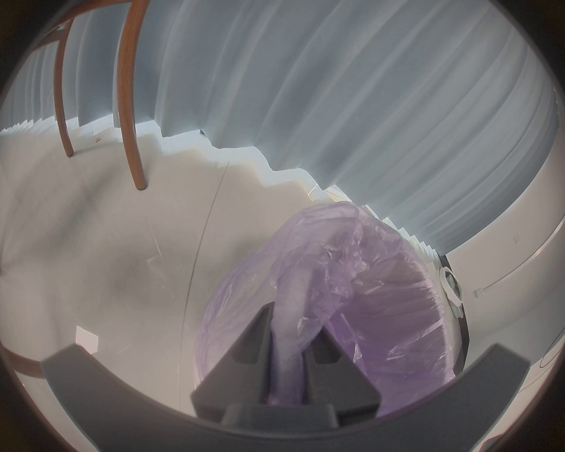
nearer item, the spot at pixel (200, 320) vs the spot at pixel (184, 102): spot at pixel (200, 320)
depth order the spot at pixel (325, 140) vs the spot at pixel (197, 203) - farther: spot at pixel (325, 140)
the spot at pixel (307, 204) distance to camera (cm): 54.9
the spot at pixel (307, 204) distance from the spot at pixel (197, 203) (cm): 36.5
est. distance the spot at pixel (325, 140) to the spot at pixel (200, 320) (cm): 61.8
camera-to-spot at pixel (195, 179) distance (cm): 36.7
